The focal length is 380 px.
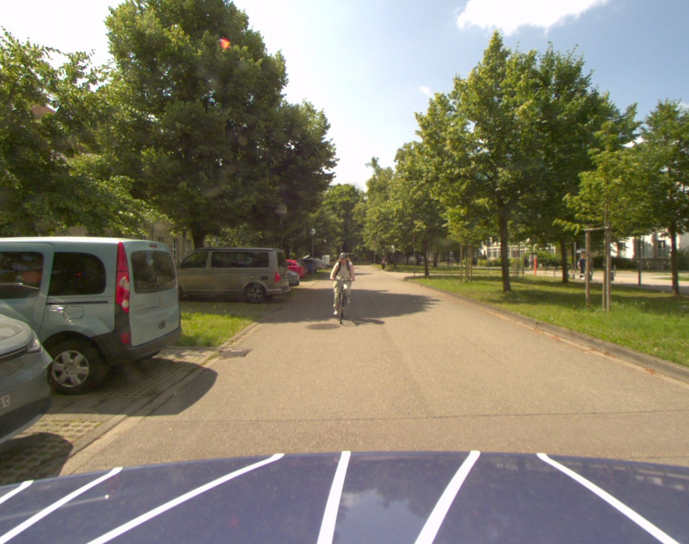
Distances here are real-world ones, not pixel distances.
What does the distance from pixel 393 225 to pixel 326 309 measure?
15.8 metres

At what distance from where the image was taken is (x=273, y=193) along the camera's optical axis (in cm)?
1459

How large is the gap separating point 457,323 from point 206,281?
8616mm

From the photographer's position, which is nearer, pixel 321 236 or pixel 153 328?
pixel 153 328

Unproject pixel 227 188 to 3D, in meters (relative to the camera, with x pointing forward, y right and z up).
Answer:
(14.01, -4.35, 3.10)

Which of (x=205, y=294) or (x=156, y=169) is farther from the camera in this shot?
(x=205, y=294)

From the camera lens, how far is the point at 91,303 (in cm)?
434

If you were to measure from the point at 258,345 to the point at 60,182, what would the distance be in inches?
206

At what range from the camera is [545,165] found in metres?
12.1

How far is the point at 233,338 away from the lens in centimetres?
809

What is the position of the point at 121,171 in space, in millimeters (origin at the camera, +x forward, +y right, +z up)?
(14935, -8784, 3946)

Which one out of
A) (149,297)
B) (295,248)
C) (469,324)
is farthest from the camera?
(295,248)

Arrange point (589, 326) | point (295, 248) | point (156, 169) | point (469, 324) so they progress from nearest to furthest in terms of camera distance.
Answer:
point (589, 326)
point (469, 324)
point (156, 169)
point (295, 248)

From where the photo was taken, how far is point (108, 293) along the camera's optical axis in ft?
14.3

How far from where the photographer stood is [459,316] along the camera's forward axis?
10478mm

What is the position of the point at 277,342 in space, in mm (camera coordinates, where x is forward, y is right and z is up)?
(7795, -1381, -1427)

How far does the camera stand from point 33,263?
4.33m

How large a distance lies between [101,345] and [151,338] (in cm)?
72

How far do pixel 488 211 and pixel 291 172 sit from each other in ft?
26.9

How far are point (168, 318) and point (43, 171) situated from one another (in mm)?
5889

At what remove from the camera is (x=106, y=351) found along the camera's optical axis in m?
4.31

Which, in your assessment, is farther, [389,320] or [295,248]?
[295,248]

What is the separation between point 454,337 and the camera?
7.82 metres
